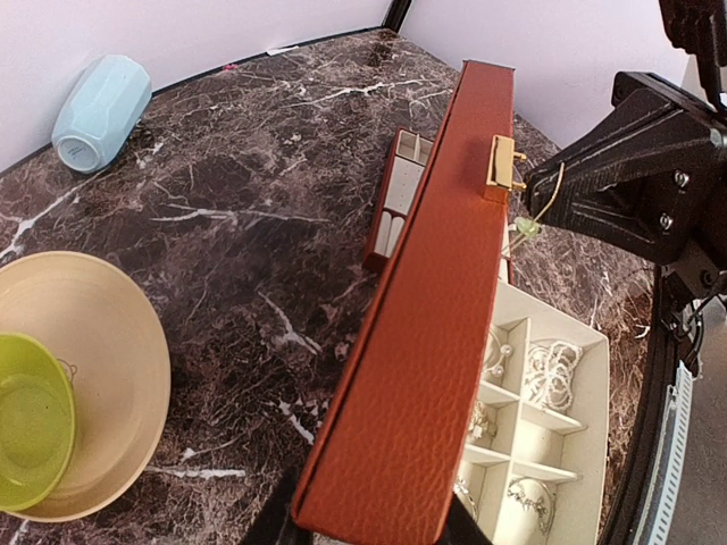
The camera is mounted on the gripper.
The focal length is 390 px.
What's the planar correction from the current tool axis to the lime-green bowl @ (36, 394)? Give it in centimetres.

22.3 cm left; 7.0 cm down

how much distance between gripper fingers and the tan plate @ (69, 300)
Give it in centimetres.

27.4 cm

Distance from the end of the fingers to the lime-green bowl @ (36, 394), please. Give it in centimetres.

24.8 cm

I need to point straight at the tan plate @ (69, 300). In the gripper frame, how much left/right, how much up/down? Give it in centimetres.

22.5 cm left; 3.2 cm down

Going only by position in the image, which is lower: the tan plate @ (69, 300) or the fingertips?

the fingertips

